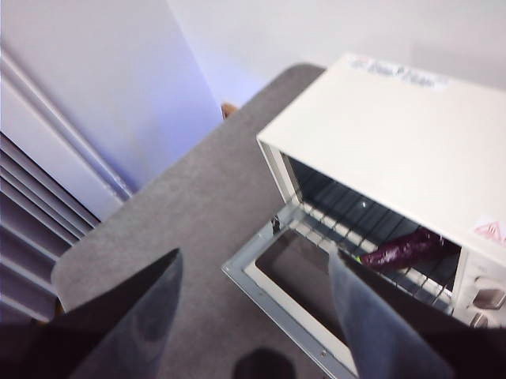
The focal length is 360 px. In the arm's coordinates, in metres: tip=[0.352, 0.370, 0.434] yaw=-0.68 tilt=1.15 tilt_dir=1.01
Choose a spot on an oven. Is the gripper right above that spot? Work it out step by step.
Oven: at (389, 149)
Spot straight below the gripper: below the picture
Gap right in the picture ≈ 0.108 m
Gap up in the picture ≈ 0.243 m
Picture right, in the arm's axes = (cos(yaw), sin(yaw)) = (cos(-0.68), sin(-0.68)) = (0.778, -0.629)
Picture up, in the arm's axes = (-sin(yaw), cos(yaw)) = (0.629, 0.778)
Move = gap right × picture right + gap up × picture up = 0.108 × (0.778, -0.629) + 0.243 × (0.629, 0.778) = (0.237, 0.121) m
Target = tip + move = (0.352, 0.370) + (0.237, 0.121) = (0.589, 0.491) m
Length of the move = √(0.237² + 0.121²) = 0.266 m
Lined up (within 0.02 m)? 0.266 ≥ 0.02, so no
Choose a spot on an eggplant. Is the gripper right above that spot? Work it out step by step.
Eggplant: at (406, 250)
Spot straight below the gripper: below the picture
Gap right in the picture ≈ 0.111 m
Gap up in the picture ≈ 0.165 m
Picture right, in the arm's axes = (cos(yaw), sin(yaw)) = (cos(-0.68), sin(-0.68)) = (0.778, -0.629)
Picture up, in the arm's axes = (-sin(yaw), cos(yaw)) = (0.629, 0.778)
Move = gap right × picture right + gap up × picture up = 0.111 × (0.778, -0.629) + 0.165 × (0.629, 0.778) = (0.190, 0.059) m
Target = tip + move = (0.352, 0.370) + (0.190, 0.059) = (0.542, 0.429) m
Length of the move = √(0.190² + 0.059²) = 0.199 m
Lined up (within 0.02 m)? 0.199 ≥ 0.02, so no
